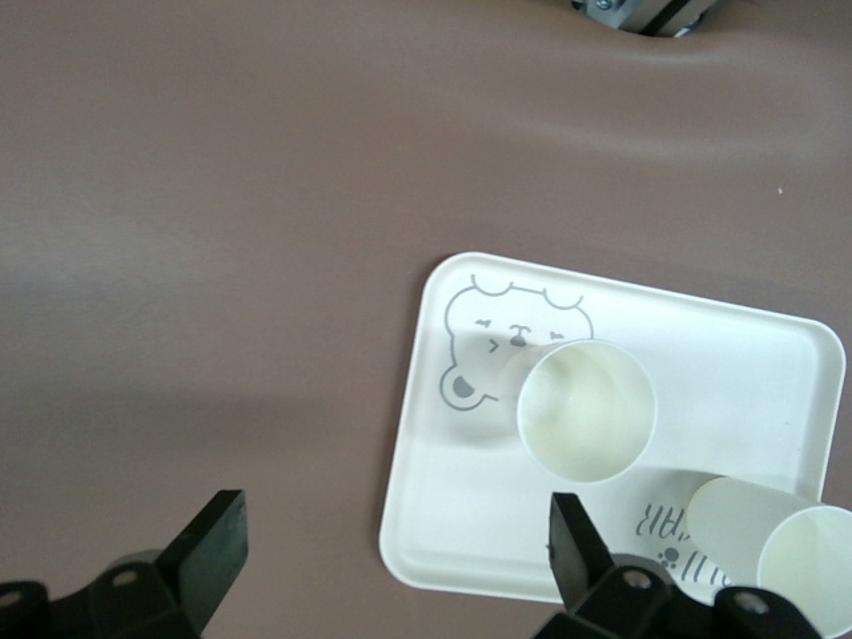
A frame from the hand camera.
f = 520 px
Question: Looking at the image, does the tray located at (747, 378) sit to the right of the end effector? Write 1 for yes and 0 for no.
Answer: 1

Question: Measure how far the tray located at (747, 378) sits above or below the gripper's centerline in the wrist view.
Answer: Up by 0.6 cm.

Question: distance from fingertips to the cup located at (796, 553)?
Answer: 30.1 cm.

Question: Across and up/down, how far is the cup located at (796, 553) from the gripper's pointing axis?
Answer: Right by 24.2 cm; down by 9.5 cm.

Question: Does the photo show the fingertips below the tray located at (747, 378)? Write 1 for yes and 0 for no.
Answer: 1.

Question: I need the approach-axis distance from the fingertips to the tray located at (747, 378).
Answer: 20.4 cm.

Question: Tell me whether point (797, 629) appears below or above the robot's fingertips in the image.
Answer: Below.

